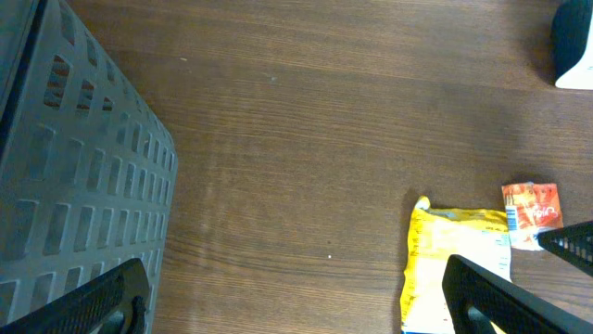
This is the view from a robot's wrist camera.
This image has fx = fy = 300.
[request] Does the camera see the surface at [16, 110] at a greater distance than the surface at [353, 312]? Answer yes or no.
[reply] No.
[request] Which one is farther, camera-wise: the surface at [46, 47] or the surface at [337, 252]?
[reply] surface at [337, 252]
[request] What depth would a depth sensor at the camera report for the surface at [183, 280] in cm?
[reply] 35.6
